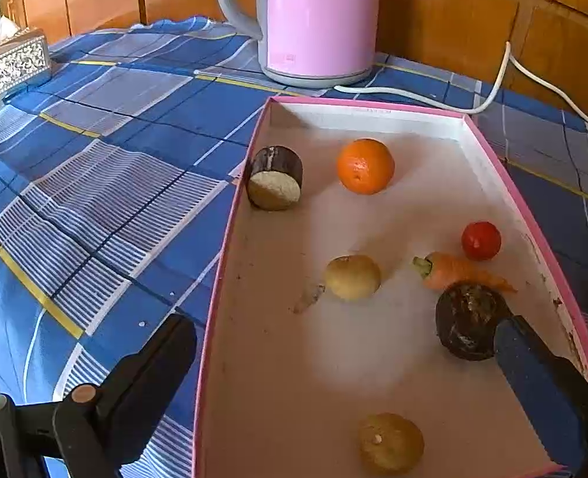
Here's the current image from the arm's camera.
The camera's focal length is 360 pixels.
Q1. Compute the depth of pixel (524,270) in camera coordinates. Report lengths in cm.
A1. 19.1 cm

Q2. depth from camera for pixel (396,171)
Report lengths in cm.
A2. 26.7 cm

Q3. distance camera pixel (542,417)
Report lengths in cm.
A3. 6.5 cm

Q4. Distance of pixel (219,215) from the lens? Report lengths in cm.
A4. 23.6 cm

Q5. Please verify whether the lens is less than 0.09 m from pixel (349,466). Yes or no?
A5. no

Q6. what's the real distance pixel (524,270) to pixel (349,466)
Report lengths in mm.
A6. 156 mm

